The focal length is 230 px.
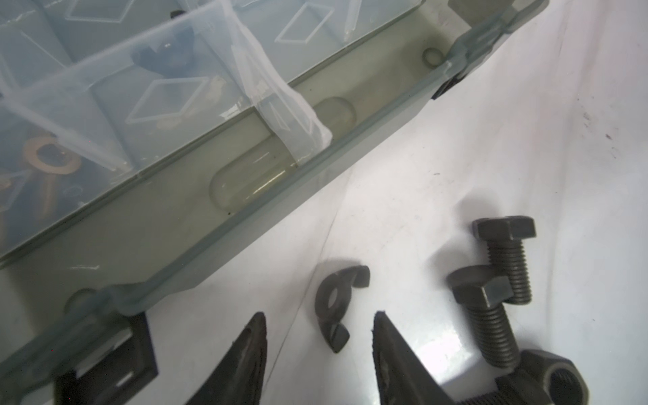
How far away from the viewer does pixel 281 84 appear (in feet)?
0.267

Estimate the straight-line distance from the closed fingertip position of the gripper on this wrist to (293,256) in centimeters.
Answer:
3.7

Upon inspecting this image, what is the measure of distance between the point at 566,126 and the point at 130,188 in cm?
27.5

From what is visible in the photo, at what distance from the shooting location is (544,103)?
15.9 centimetres

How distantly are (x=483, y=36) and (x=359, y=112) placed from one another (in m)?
0.067

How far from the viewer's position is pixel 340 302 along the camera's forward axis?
101 millimetres

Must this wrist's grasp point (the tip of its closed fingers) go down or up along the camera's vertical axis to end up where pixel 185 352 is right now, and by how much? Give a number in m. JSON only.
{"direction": "down", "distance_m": 0.017}

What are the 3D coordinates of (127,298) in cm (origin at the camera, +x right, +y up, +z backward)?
(-5.9, -2.9, -6.8)

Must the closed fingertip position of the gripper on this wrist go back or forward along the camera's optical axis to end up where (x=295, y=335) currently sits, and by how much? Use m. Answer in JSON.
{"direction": "forward", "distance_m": 0.017}

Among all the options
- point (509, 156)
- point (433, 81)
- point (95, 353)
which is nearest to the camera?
point (95, 353)

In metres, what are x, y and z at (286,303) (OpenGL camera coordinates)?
(-0.018, -0.051, -0.115)

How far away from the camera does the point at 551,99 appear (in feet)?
0.527

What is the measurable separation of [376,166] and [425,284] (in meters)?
0.067

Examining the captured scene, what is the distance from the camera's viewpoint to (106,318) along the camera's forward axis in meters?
0.068

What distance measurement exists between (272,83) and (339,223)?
0.242 ft

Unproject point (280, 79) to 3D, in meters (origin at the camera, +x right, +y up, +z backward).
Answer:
(-0.015, 0.039, -0.082)

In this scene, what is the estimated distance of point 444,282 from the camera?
0.404 feet

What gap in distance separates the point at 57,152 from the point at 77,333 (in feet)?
0.206

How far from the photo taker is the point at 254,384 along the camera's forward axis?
0.264ft

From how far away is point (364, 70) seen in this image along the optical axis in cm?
15.1

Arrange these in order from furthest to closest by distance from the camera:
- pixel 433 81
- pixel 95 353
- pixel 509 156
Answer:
pixel 509 156 > pixel 433 81 > pixel 95 353

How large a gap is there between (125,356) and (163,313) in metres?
0.043

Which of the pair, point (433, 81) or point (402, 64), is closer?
point (433, 81)

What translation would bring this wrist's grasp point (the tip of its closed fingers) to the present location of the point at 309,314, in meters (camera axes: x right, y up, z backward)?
(-0.005, -0.005, -0.020)

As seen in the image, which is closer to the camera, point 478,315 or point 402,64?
point 478,315

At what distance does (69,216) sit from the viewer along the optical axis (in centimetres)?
11.0
